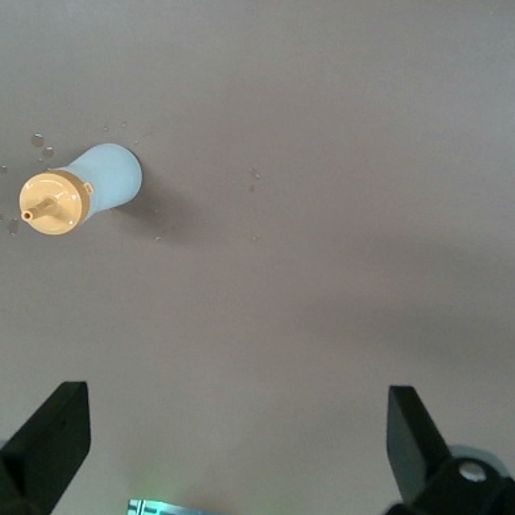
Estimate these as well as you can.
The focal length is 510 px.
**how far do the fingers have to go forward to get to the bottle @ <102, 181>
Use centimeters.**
31.7 cm

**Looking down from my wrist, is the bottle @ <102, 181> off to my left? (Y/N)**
Y

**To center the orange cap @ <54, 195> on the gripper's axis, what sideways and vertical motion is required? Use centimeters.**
16.9 cm to the left, then 4.2 cm up

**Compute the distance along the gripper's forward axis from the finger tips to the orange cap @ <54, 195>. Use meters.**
0.263 m

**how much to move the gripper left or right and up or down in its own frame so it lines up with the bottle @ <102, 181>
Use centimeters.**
14.7 cm to the left, then 5.1 cm up

